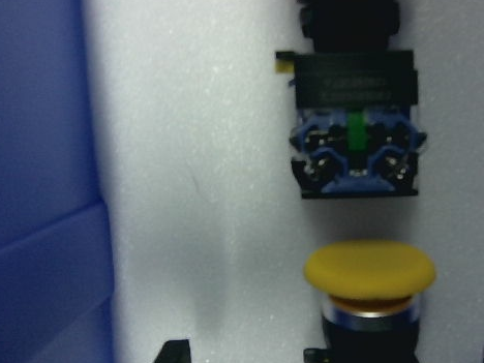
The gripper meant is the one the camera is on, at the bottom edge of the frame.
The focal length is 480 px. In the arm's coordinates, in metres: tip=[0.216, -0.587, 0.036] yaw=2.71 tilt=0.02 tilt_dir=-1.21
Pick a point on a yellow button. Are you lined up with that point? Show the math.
Yellow button: at (360, 269)
Spot straight below the gripper: (341, 349)
Offset right in the image: about 0.005 m
Offset up in the image: about 0.032 m
Image right, in the arm's axes = (cos(yaw), sin(yaw)) = (cos(2.71), sin(2.71)) = (-0.908, 0.418)
Image up, in the arm's axes = (-sin(yaw), cos(yaw)) = (-0.418, -0.908)
Move = offset right * image right + offset up * image up = 0.005 * (-0.908, 0.418) + 0.032 * (-0.418, -0.908) = (-0.018, -0.027) m
Target = tip + move = (0.216, -0.587) + (-0.018, -0.027) = (0.198, -0.614) m
Length of the move = sqrt((-0.018)^2 + (-0.027)^2) = 0.032 m
Lined up (within 0.02 m)? 0.032 >= 0.02, so no
